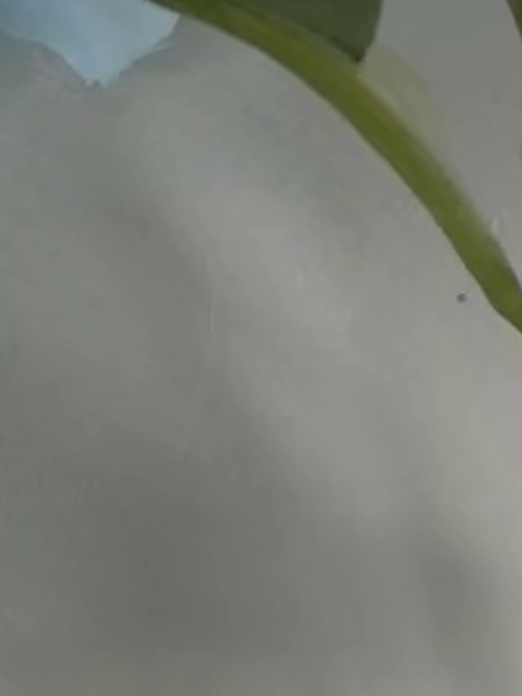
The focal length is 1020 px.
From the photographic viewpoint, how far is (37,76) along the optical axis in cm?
10.2

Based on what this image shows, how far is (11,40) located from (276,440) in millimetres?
51

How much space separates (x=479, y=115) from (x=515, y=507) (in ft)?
0.152

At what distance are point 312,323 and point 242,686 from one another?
48 millimetres

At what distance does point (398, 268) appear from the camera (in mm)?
110

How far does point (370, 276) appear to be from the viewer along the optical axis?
11.0 centimetres

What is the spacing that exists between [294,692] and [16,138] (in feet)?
0.242

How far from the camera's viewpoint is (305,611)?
123 millimetres

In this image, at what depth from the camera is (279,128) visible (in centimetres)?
10.5

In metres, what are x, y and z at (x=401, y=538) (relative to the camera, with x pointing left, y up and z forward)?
(-0.017, -0.023, 0.121)

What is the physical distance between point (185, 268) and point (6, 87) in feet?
0.084

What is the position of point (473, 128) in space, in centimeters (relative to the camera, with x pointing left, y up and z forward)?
(-2.2, 2.3, 10.5)

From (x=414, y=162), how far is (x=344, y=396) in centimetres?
2.7

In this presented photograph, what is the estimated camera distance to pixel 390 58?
4.04 inches

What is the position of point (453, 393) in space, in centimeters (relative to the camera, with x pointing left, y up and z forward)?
(-2.2, -0.5, 11.5)

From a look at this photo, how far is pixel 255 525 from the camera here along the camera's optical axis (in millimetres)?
119

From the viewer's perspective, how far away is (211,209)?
10.7cm

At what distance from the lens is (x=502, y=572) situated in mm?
123
